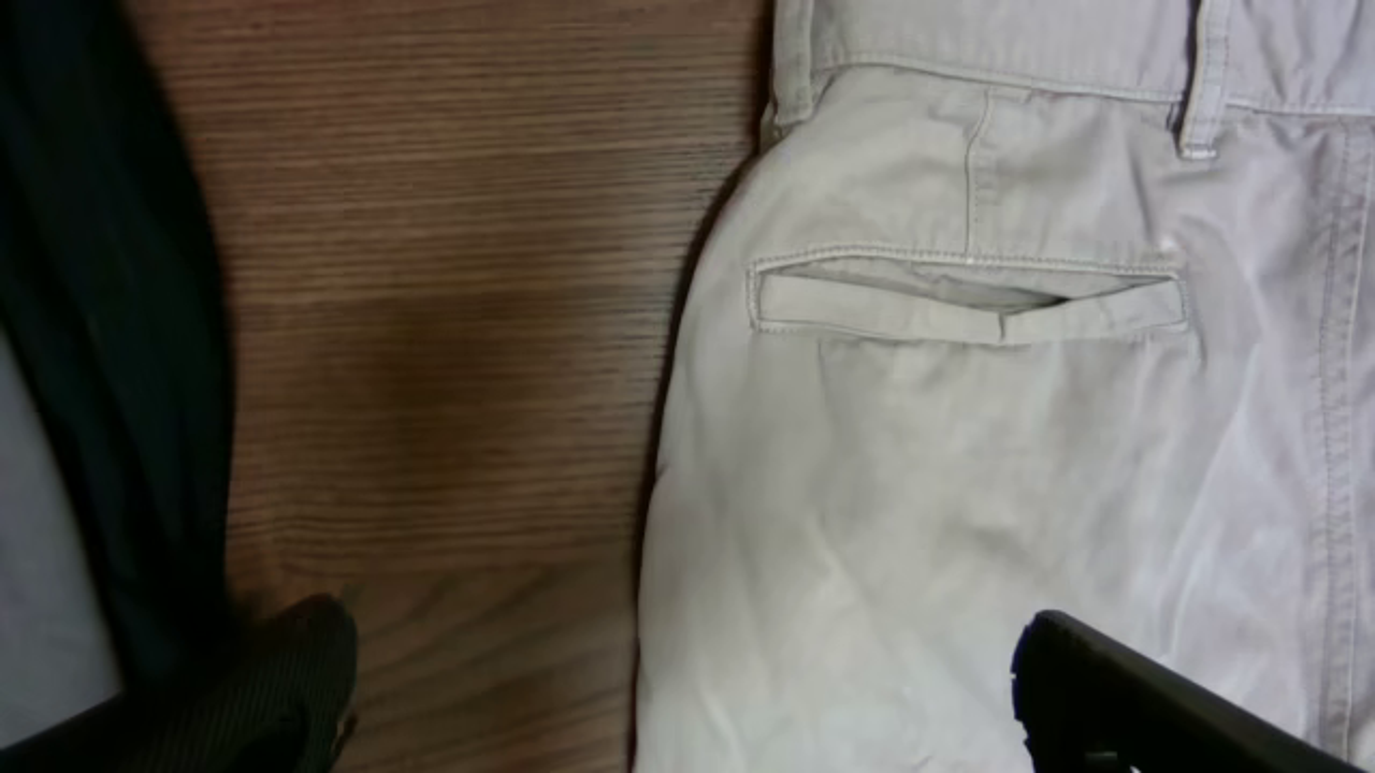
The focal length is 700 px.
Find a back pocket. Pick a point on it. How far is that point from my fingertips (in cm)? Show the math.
Where the fingertips would meet: at (684, 636), depth ≈ 9.5 cm
Back pocket: at (875, 293), depth ≈ 22.6 cm
Ahead = object depth - fingertip depth = 22.6 - 9.5 = 13.1 cm
Right of the fingertips ≈ 6.0 cm
Down from the fingertips ≈ -6.5 cm
Distance = √(ahead² + right² + down²) = √(13.1² + 6.0² + (-6.5)²) = 15.8 cm
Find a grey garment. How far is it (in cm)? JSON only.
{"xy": [59, 673], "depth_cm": 18.5}
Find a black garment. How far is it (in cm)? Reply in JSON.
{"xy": [112, 310], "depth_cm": 18.7}
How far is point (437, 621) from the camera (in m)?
0.231
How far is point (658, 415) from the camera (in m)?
0.232
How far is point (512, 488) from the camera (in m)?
0.229
